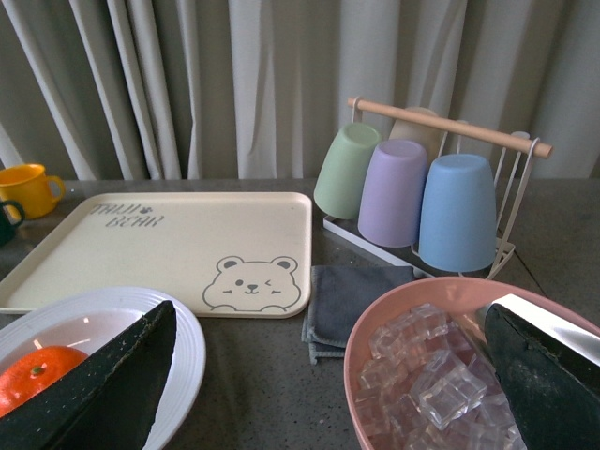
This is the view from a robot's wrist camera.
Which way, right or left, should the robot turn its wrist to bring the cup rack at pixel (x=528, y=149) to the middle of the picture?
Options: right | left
right

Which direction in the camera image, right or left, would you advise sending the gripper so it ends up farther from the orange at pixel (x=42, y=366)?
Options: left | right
right

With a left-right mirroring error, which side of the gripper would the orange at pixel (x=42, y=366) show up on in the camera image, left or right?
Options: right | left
right

